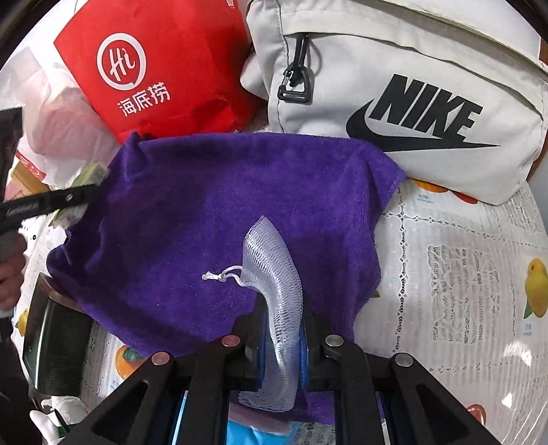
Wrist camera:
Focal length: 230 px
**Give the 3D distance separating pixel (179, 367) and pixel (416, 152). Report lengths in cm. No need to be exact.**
21 cm

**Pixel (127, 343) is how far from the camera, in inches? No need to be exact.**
5 in

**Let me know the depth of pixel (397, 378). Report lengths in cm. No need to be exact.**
5 cm

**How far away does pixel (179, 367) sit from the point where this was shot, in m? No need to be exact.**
0.06 m

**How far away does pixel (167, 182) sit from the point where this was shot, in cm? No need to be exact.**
25 cm

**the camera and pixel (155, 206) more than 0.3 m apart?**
No

